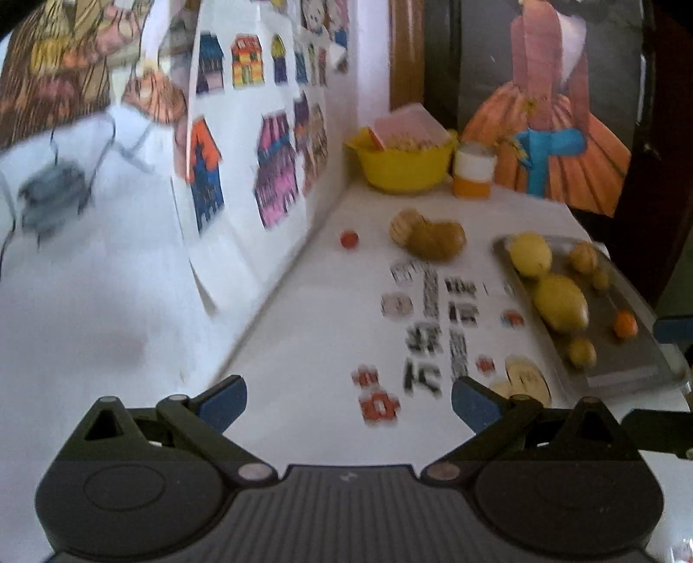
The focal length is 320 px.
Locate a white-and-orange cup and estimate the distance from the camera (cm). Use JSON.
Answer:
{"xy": [473, 176], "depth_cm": 52.8}

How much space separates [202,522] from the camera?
4.1 centimetres

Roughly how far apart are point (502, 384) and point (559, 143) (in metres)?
0.853

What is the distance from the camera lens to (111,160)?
0.395 feet

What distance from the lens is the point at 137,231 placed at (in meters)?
0.152

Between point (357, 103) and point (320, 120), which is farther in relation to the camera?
point (357, 103)

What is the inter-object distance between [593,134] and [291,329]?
0.998 metres

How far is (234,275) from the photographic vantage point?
0.819 ft

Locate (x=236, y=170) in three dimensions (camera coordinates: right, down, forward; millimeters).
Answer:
(-91, -104, 232)

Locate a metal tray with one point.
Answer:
(624,377)

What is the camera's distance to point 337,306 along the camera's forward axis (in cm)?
33.1

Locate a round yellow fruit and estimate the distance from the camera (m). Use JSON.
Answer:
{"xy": [531, 253], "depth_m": 0.346}

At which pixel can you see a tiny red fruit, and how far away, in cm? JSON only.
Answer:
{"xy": [349, 239], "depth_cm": 41.7}

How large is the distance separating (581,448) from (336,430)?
0.612 feet

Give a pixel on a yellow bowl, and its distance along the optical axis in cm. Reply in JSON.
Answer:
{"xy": [405, 167], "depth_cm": 51.0}

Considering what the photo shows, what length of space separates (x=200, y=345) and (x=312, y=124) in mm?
294

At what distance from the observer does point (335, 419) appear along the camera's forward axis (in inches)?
8.99

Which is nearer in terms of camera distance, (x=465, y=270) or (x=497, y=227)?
(x=465, y=270)

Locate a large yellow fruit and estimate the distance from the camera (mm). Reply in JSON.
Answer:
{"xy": [561, 303], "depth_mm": 272}

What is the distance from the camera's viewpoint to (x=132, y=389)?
159 mm

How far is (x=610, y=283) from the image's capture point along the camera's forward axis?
349mm

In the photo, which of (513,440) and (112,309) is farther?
(112,309)

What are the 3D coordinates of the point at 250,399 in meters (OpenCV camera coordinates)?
(-0.078, 0.079, 0.238)
